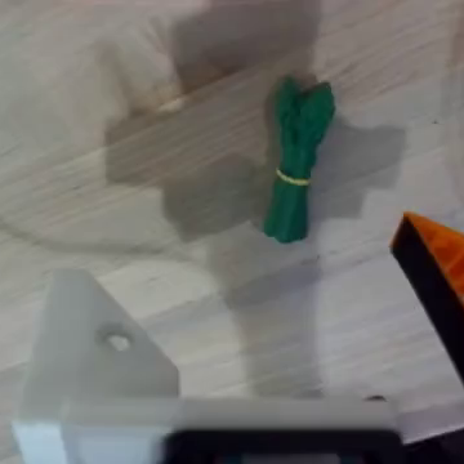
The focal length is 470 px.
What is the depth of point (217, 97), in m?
0.280
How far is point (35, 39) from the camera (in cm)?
26.9
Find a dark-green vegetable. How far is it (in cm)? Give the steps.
Position in the image: (298, 163)
Endpoints: (293, 241), (304, 88)
Apparent size = sqrt((304 - 293)^2 + (241 - 88)^2) = 153 px
Real size ≈ 9.0 cm
Depth = focal length * real size / apparent size = 470 * 9.0 / 153 = 27.6 cm
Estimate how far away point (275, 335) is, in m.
0.339
